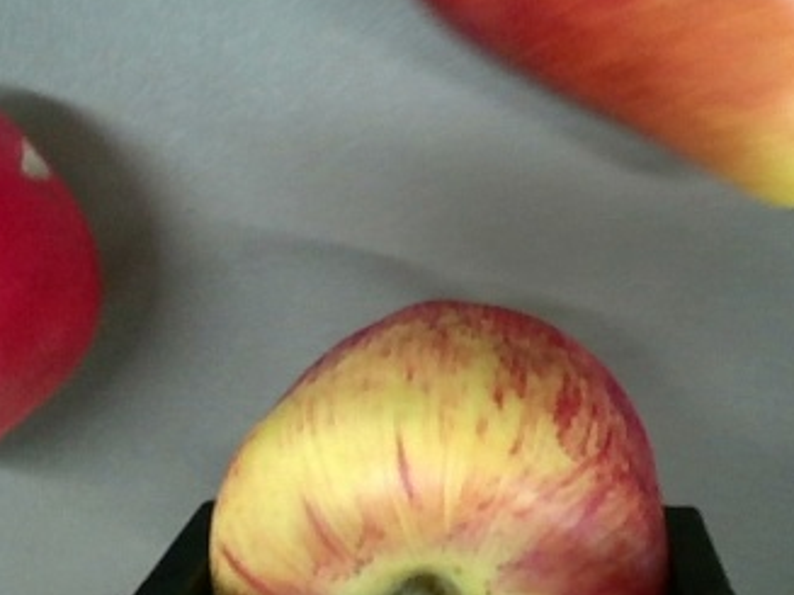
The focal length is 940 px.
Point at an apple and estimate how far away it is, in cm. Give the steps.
Pixel: (438, 545)
Opposite edges: (212, 547), (664, 547)
Apparent size = 664 - 212 = 452 px
Actual size ≈ 6.2 cm
Distance = focal length · actual size / apparent size = 940 · 6.2 / 452 = 12.9 cm
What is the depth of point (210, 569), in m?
0.135
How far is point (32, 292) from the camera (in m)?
0.151
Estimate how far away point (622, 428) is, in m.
0.135
